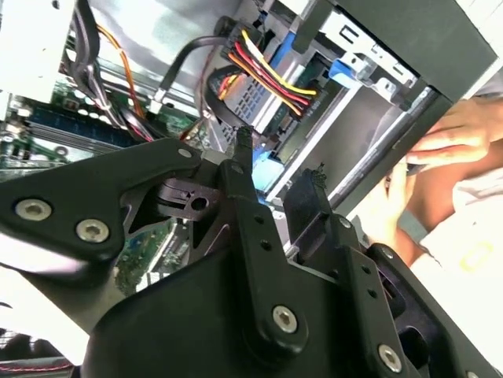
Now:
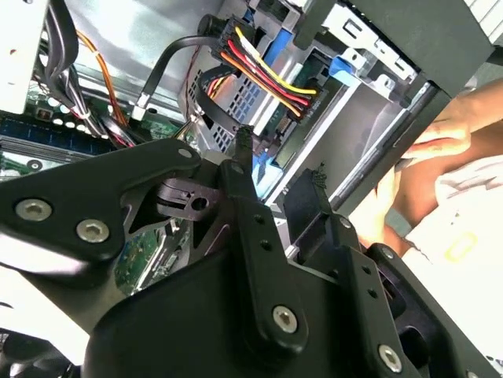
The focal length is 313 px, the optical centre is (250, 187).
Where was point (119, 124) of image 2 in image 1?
[137, 116]
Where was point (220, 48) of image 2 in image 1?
[228, 49]
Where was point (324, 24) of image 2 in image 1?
[321, 29]
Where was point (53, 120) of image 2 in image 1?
[79, 111]
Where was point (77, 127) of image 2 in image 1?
[100, 117]
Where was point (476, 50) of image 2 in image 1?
[477, 56]
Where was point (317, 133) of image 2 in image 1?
[319, 132]
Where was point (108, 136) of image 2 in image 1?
[126, 127]
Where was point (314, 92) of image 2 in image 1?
[314, 93]
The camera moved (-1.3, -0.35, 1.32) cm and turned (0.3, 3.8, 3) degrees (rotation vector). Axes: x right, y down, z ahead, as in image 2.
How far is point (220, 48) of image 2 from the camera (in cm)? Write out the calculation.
Match in image 1: (228, 49)
Lens distortion: small
Without the rotation = (228, 49) rotated by (-0.3, -3.8, -3) degrees = (200, 52)
Shift in x = 200 - 220 = -20 px
Pixels from centre = 200 - 250 = -50 px
Depth = (focal length · move right - pixels from centre · move ahead) / shift = (313 · (-1.3) - (-50) · 1.32) / (-20) = (-406.9 - (-66)) / (-20) = -340.9 / (-20) = 17.0 cm
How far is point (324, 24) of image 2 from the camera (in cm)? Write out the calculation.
Match in image 1: (321, 29)
Lens distortion: small
Without the rotation = (321, 29) rotated by (-0.3, -3.8, -3) degrees = (291, 30)
Shift in x = 291 - 324 = -33 px
Pixels from centre = 291 - 250 = 41 px
Depth = (focal length · move right - pixels from centre · move ahead) / shift = (313 · (-1.3) - 41 · 1.32) / (-33) = (-406.9 - 54.12) / (-33) = -461.02 / (-33) = 14.0 cm
